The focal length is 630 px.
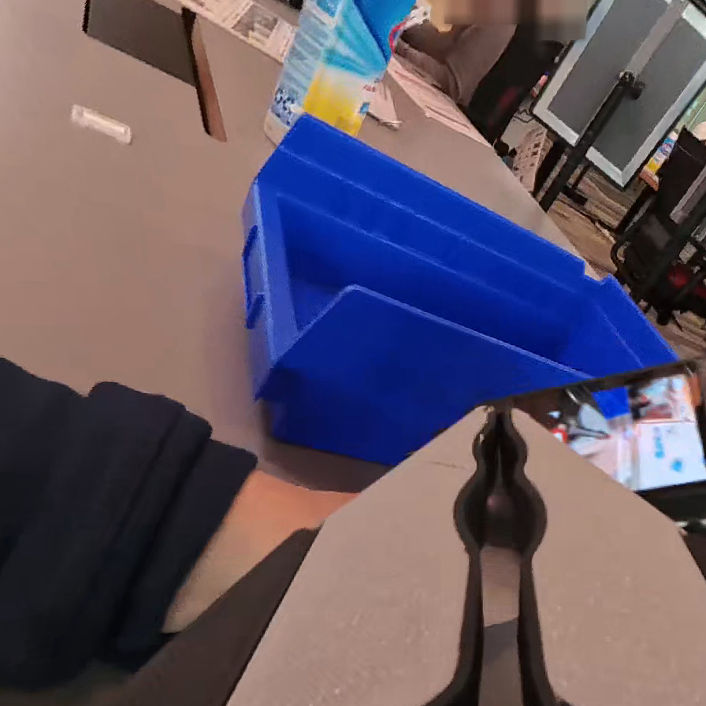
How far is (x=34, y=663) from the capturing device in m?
0.17

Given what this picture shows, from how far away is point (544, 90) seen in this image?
1.32 m

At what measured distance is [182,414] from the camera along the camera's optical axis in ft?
0.68

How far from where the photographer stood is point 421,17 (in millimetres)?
1929

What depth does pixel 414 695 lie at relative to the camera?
6.5cm

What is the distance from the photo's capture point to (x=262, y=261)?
0.38m

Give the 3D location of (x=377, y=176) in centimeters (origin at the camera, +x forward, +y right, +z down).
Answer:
(47.5, 2.5, -11.5)

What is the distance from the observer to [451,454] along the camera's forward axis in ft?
0.37

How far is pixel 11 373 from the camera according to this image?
8.18 inches

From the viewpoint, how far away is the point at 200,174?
0.57m

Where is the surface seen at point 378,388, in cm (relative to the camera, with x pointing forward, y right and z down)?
(32.0, 1.6, 2.0)
